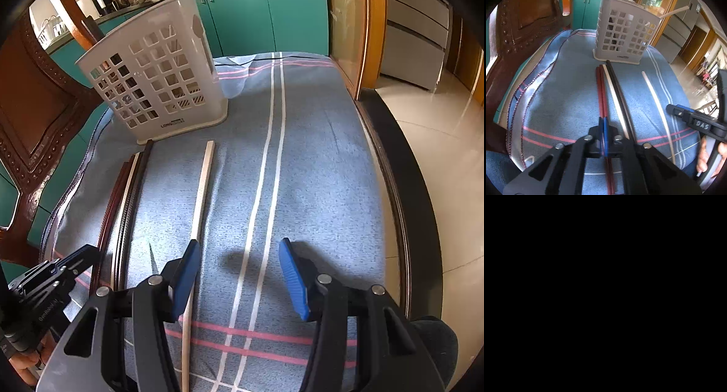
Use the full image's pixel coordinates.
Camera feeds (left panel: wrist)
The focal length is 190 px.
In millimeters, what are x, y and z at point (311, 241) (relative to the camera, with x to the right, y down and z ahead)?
(48, 32, 123)

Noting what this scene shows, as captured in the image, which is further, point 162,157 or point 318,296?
point 162,157

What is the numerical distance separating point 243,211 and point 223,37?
1557 mm

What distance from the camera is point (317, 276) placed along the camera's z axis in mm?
77

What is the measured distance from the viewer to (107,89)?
15.5 cm

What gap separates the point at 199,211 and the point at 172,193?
0.041 metres

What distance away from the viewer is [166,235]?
0.509ft

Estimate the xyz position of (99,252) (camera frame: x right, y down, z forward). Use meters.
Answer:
(-0.154, 0.062, 0.157)

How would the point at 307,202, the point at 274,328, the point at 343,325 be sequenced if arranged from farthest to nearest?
the point at 307,202, the point at 274,328, the point at 343,325

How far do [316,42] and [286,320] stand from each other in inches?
65.16

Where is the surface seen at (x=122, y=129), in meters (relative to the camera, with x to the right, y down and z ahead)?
(-0.199, -0.111, 0.257)

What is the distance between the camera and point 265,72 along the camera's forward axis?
23.7 cm

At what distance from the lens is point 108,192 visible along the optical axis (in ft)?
0.665

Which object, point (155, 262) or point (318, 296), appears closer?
point (318, 296)

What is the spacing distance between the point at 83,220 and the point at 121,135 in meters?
0.145

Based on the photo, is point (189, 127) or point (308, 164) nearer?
point (308, 164)

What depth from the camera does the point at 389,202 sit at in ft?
1.787

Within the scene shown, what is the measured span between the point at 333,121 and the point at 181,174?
0.539ft

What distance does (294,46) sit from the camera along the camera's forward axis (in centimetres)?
109.5

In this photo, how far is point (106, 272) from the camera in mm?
149

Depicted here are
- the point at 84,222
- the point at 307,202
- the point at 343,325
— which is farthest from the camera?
the point at 84,222

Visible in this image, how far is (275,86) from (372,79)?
45.07 inches

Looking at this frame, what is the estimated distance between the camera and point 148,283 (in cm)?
7.2
